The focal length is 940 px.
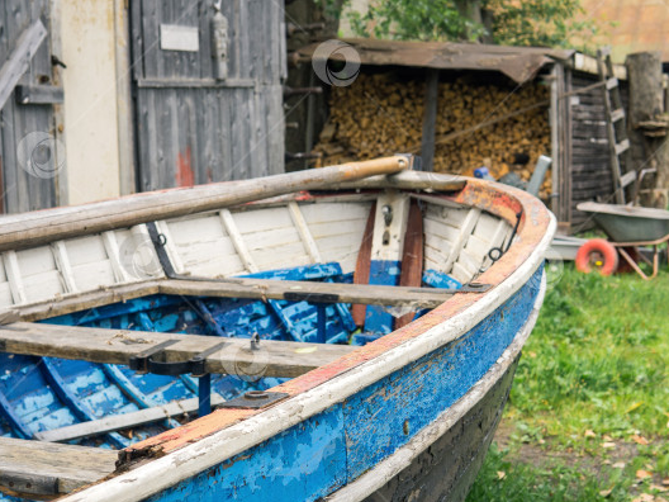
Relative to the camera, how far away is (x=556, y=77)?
1151 cm

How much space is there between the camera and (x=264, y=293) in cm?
449

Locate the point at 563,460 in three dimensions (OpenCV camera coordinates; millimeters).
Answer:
(1210, 1110, 4957)

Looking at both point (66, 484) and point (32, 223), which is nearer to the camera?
point (66, 484)

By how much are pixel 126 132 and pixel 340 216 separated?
2.89 metres

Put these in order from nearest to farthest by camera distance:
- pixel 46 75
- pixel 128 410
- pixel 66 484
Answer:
pixel 66 484 < pixel 128 410 < pixel 46 75

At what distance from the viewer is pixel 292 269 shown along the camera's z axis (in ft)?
18.8

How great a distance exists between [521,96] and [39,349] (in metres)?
9.98

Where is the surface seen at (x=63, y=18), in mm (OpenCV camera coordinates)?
(-2192, -1882, 7624)

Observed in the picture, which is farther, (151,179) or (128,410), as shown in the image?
(151,179)

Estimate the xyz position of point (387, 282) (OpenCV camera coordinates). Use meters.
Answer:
(0.34, 0.20, 6.10)

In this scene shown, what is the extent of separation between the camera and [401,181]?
19.4 ft

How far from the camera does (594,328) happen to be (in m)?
7.35

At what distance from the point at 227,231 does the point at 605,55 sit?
30.6 feet

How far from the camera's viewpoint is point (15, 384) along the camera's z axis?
12.7 feet

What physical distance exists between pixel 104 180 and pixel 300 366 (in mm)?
5461

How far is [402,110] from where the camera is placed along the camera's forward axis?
43.1 feet

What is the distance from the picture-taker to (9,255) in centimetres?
426

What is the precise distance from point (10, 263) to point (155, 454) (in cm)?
261

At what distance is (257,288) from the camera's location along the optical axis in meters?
4.56

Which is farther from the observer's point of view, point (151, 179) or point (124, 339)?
point (151, 179)

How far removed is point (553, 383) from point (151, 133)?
171 inches

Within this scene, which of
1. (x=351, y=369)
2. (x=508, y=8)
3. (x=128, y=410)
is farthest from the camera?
(x=508, y=8)
